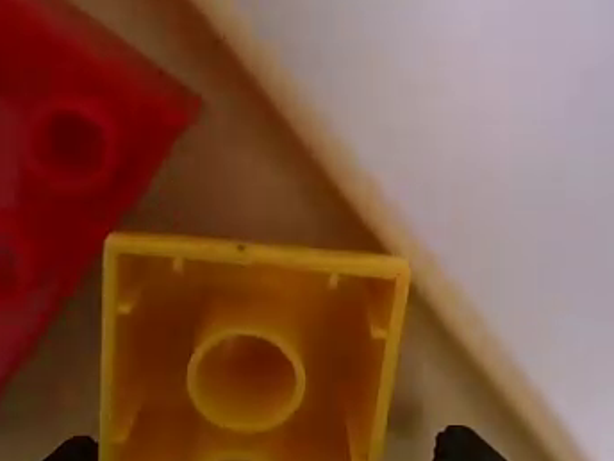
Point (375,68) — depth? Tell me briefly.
The camera is separated from point (375,68) by 0.097 m.
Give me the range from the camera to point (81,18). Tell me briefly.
In this image, the depth of point (81,18) is roughly 0.087 m.
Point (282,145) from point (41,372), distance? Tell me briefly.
A string stretched from point (282,145) to point (41,372) would measure 0.050 m.
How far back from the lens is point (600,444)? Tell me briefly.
The camera sees point (600,444) at a depth of 0.117 m.
